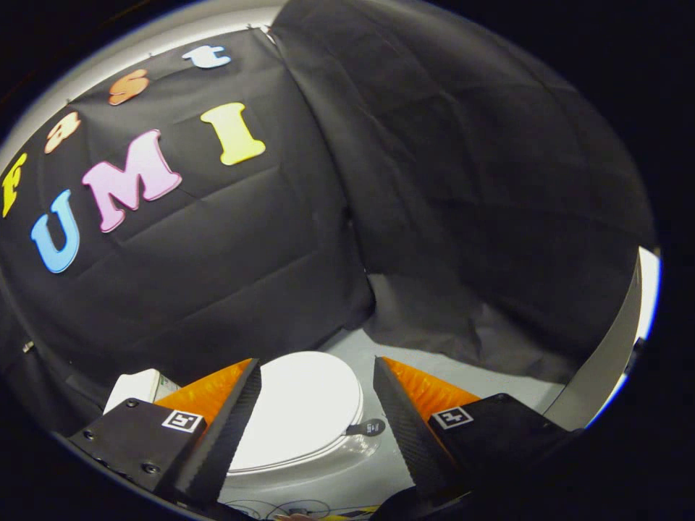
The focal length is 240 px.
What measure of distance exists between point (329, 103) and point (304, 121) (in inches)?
5.29

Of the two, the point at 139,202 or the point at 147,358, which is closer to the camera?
the point at 139,202

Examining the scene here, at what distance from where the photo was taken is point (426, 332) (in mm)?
980

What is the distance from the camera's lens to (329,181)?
89.4 centimetres

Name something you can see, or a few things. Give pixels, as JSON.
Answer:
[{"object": "floor", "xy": [283, 509]}]

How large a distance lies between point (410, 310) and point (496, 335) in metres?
0.432

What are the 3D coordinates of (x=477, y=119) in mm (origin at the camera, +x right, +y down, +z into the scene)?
(350, -418, 434)

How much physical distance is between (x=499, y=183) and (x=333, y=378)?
688 mm

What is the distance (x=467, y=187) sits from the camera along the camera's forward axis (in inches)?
23.39

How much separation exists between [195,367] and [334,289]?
718 mm

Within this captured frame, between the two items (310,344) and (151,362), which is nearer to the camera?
(151,362)

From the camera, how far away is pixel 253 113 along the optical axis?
0.675 m

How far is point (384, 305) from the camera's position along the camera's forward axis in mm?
1145

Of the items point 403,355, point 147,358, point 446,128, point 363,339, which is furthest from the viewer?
point 363,339

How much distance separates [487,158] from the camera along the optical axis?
0.493m

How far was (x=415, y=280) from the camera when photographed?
3.188 feet

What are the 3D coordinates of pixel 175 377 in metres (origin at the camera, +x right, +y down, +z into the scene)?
(-0.699, 0.558, 0.676)

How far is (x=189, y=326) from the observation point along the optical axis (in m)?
0.689
